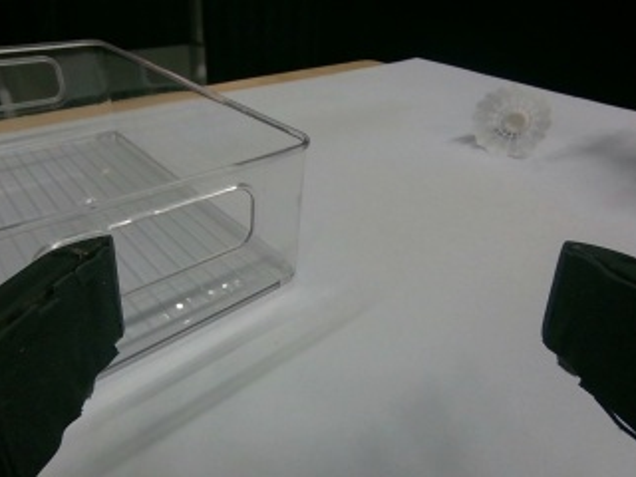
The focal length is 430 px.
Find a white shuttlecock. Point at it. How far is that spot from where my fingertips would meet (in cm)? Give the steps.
Where the fingertips would meet: at (329, 267), depth ≈ 11.4 cm
White shuttlecock: at (513, 112), depth ≈ 39.1 cm
Forward = object depth - fingertip depth = 39.1 - 11.4 = 27.7 cm
Right of the fingertips ≈ 19.2 cm
Down from the fingertips ≈ -12.3 cm
Total distance = √(forward² + right² + down²) = √(27.7² + 19.2² + (-12.3)²) = 35.9 cm
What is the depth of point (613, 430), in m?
0.169
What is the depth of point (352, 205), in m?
0.305
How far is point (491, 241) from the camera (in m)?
0.278
